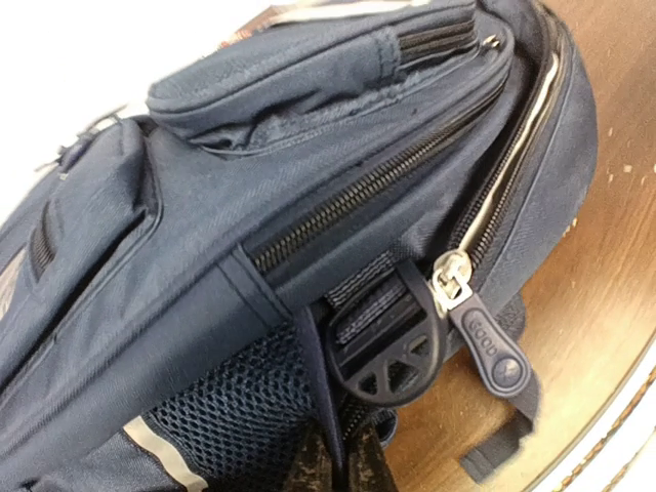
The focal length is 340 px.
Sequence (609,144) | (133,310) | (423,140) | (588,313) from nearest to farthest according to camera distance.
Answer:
(133,310), (423,140), (588,313), (609,144)

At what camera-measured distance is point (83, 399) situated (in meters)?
0.069

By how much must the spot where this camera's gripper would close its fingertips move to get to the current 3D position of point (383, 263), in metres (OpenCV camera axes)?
(0.012, -0.051, 0.001)

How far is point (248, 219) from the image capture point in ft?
0.270

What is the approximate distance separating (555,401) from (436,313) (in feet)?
0.564

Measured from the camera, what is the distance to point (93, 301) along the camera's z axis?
3.00 inches

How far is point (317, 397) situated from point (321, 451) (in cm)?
1.4

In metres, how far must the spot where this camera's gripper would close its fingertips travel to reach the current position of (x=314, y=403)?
0.016

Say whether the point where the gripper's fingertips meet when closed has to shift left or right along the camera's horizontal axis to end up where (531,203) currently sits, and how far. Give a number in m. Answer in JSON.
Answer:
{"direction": "right", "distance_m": 0.064}

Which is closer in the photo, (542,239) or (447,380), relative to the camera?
(542,239)

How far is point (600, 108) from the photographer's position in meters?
0.239

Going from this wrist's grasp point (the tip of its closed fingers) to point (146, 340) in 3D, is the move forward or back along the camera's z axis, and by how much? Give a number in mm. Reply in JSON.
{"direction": "back", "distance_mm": 18}

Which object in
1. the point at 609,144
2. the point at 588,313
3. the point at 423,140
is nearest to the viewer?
the point at 423,140

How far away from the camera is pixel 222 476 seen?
0.086 metres

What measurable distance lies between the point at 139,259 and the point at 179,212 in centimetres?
1.7

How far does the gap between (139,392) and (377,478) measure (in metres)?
0.062

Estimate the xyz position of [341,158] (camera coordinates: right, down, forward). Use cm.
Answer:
(0.1, -2.6, 8.8)

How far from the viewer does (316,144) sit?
0.091 meters

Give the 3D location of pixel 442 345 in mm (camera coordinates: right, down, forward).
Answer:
(27, 23, 84)

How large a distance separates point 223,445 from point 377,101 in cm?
11.0

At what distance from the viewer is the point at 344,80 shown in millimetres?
91

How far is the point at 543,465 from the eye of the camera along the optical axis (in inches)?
6.61

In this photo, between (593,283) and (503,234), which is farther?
(593,283)

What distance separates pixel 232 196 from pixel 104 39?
57.7 centimetres

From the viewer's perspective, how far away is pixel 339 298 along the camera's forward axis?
9.1cm

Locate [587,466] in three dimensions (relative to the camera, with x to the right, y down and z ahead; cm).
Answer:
(16.5, 13.9, 15.6)
